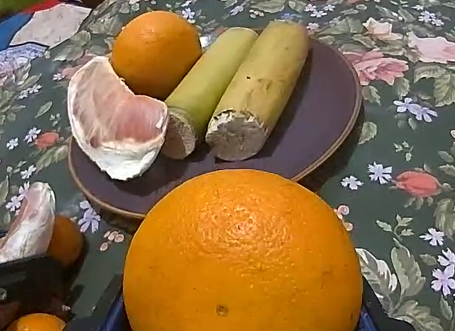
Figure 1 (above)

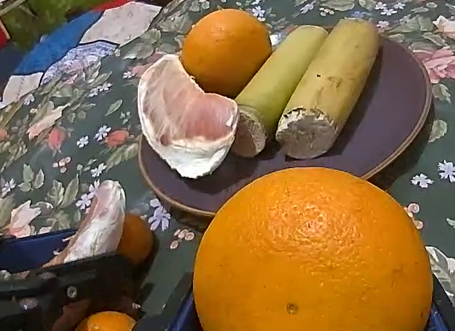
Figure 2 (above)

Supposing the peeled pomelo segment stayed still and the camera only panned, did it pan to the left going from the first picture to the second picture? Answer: yes
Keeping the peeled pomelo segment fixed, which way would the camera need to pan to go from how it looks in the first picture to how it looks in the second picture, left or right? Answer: left
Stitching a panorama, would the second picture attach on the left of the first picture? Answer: yes
